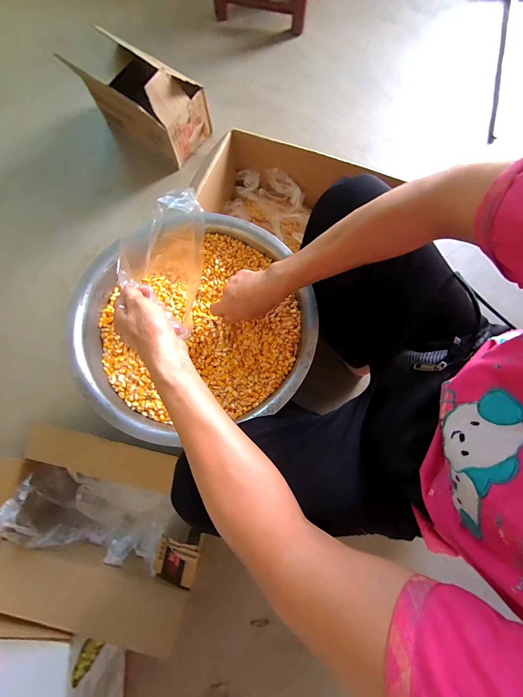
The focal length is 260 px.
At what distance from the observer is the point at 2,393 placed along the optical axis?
775mm

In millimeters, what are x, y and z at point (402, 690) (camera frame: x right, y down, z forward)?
(76, 186, 142)

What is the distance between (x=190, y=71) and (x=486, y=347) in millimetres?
1406

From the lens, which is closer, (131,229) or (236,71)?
(131,229)

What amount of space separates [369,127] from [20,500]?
4.718ft

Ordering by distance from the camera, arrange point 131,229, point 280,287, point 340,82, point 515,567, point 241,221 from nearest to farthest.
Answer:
point 515,567 < point 280,287 < point 241,221 < point 131,229 < point 340,82

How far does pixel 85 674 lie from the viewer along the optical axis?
46.0cm

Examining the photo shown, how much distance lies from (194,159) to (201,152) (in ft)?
0.13

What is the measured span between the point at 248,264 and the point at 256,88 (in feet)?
2.99

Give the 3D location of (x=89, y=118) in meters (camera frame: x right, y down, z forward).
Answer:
(-0.648, -0.861, 0.993)

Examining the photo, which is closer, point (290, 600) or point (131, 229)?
point (290, 600)

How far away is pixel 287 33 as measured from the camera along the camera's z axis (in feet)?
3.50

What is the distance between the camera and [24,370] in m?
0.78

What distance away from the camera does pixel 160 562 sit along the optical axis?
0.49m

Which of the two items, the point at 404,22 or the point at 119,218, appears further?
the point at 404,22

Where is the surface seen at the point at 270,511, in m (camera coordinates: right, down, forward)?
(0.007, 0.142, 0.227)

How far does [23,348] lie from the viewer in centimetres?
79.5

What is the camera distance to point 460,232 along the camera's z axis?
0.29m

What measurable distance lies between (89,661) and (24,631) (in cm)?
13.0

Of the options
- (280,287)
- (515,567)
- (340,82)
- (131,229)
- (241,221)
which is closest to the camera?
(515,567)

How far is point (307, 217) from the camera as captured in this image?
29.40 inches

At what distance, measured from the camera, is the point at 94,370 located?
427 millimetres

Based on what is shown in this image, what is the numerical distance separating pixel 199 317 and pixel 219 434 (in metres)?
0.30
